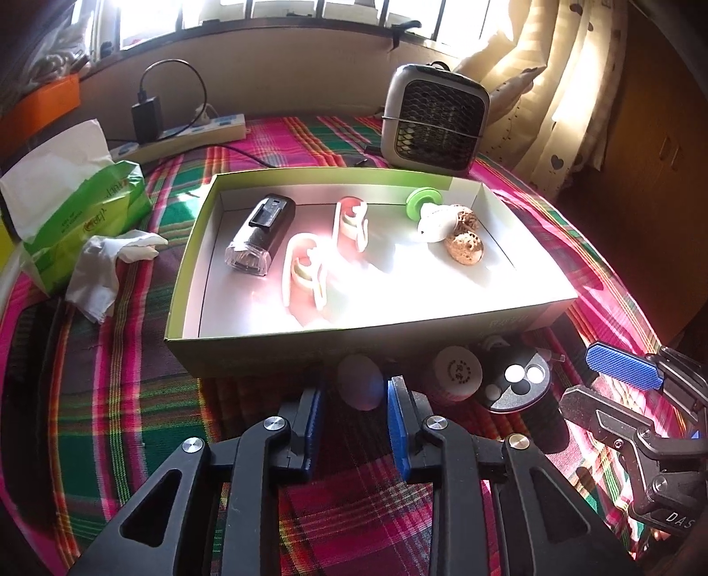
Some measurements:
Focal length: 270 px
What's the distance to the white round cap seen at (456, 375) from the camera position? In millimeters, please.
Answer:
Its depth is about 119mm.
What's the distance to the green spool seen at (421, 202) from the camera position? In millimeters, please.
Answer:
Its depth is about 203mm.
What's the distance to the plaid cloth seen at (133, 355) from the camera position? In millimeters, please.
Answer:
Its depth is about 116mm.
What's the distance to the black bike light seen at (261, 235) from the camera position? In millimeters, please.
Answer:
Its depth is about 154mm.
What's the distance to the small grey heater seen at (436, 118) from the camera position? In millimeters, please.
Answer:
Its depth is about 238mm.
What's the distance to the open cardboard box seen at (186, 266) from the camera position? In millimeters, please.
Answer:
Its depth is about 117mm.
